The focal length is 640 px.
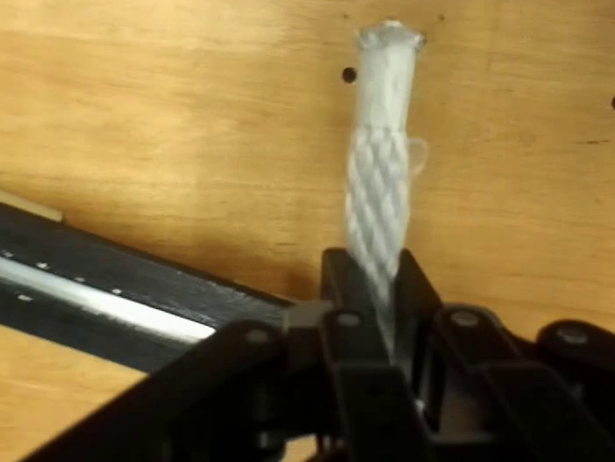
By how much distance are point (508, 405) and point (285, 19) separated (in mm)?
321

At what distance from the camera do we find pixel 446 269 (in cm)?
42.5

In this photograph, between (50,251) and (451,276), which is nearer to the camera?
(50,251)

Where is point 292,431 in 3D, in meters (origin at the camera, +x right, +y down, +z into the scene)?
(-0.003, 0.039, 0.126)

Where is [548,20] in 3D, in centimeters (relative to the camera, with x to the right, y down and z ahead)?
(13.9, -12.2, 38.6)

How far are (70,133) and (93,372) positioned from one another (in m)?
0.164

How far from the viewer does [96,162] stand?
0.395 metres

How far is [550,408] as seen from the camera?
0.097 metres

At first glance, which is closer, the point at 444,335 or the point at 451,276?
the point at 444,335

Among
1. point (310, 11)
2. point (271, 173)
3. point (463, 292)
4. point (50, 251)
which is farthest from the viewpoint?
point (463, 292)

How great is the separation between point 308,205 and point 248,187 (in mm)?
39

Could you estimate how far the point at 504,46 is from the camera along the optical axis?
1.275 feet

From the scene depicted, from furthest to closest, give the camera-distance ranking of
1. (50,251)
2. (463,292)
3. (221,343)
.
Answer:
(463,292) → (50,251) → (221,343)

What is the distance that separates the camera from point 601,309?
0.436 metres

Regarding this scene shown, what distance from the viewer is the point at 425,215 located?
0.414 metres

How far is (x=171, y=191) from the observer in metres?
0.402

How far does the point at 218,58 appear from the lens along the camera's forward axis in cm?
38.1

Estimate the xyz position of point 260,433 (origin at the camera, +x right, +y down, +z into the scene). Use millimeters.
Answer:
(-9, 38, 122)

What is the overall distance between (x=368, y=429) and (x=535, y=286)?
0.368 metres

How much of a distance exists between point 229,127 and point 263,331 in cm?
28.9

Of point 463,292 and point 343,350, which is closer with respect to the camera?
point 343,350

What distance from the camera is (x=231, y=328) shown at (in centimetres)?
12.3
